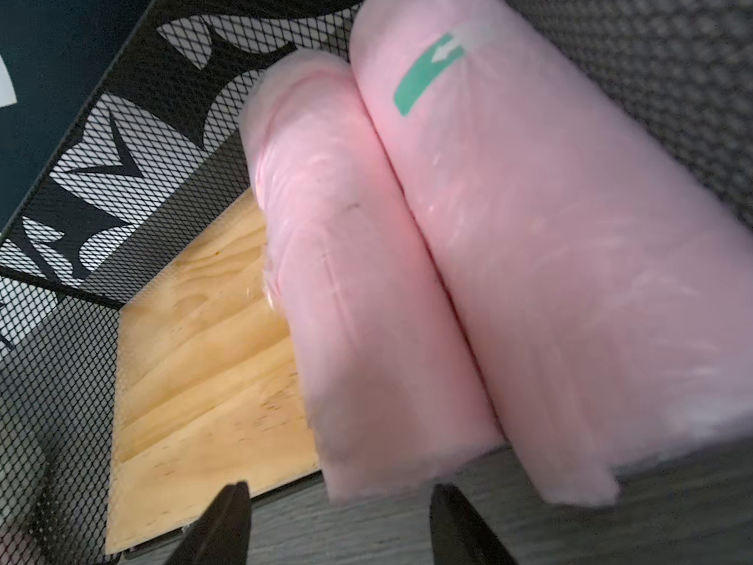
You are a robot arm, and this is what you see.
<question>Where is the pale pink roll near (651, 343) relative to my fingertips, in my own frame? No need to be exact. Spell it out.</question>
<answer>two inches to the right; two inches up; one inch back</answer>
